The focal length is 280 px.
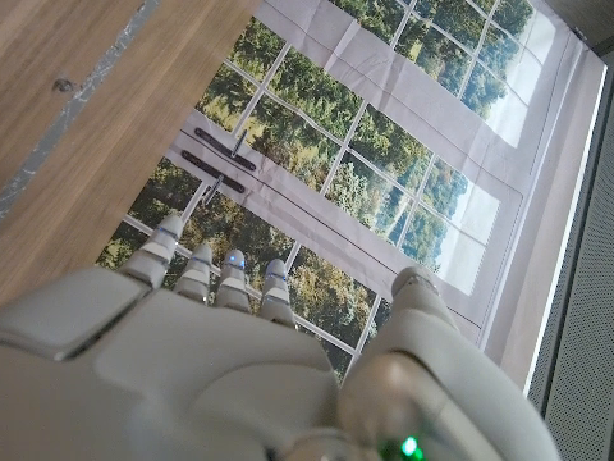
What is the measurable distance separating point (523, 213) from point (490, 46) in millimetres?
398

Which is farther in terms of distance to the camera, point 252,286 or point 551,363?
point 551,363

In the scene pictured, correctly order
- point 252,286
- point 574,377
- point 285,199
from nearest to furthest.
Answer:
point 252,286 < point 285,199 < point 574,377

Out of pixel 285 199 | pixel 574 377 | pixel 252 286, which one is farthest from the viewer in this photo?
pixel 574 377

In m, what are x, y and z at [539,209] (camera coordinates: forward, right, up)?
(0.763, 0.566, 0.046)

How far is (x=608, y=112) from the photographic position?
1582mm

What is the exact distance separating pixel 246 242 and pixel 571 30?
108.1 centimetres

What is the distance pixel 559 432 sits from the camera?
111.5cm

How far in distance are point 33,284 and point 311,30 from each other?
2.094ft

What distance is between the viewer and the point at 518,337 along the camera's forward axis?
688 mm

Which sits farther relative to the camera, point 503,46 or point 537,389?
point 537,389

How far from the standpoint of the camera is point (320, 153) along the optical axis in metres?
0.581

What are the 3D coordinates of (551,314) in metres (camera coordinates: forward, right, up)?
(1.325, 1.044, -0.337)

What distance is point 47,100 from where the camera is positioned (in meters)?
0.184

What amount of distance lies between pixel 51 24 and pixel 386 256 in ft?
1.866

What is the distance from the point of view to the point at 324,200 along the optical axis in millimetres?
568

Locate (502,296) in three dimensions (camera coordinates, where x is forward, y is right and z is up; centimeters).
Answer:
(69.2, 44.0, -14.0)

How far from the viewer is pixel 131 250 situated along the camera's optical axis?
0.436 metres

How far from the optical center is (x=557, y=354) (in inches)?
48.90

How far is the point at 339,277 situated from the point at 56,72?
480 millimetres

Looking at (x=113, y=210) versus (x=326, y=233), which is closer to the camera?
(x=113, y=210)

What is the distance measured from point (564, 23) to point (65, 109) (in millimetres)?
1219

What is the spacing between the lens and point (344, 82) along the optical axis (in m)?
0.628
